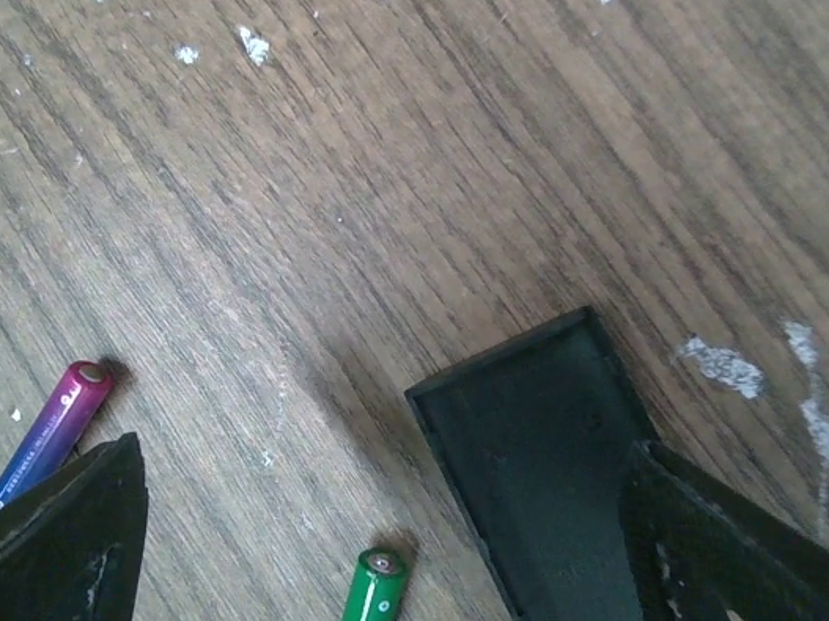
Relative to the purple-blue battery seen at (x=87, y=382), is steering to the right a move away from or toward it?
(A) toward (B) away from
(B)
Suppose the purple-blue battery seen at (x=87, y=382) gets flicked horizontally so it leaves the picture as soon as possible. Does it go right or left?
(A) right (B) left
(B)
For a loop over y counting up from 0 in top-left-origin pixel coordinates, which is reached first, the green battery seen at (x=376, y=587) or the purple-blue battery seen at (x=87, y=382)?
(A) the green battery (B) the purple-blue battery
(B)
